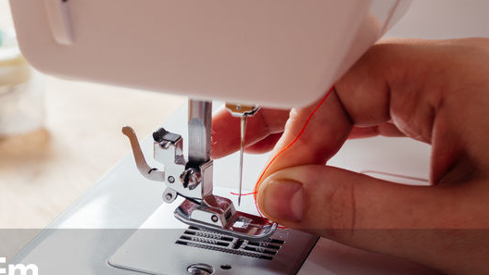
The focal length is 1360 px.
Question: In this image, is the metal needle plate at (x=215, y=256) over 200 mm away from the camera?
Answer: Yes.

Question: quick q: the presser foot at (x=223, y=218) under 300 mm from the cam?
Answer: No.

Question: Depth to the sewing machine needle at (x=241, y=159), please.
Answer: 463 mm.

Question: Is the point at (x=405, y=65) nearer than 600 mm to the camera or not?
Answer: Yes.

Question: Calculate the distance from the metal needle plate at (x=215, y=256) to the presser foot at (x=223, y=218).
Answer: 16 mm.

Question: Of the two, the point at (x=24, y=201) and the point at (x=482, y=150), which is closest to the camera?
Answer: The point at (x=482, y=150).

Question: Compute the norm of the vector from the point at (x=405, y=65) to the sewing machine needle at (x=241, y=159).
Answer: 69 mm.

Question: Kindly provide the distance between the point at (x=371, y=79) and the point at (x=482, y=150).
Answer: 44 mm.

